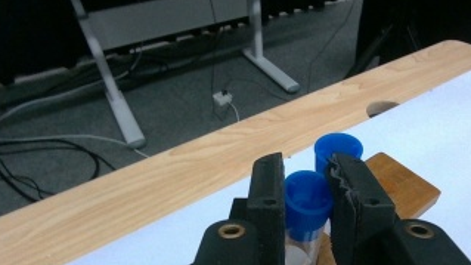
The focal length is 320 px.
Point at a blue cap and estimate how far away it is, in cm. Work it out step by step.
Position in the image: (307, 191)
Edges: (308, 170), (308, 240)
Apparent size = 240 - 170 = 70 px
Real size ≈ 1.9 cm
Depth = focal length × real size / apparent size = 320 × 1.9 / 70 = 8.7 cm
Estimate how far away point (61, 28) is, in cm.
159.4
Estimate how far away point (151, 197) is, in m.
0.281
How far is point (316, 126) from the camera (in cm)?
35.1
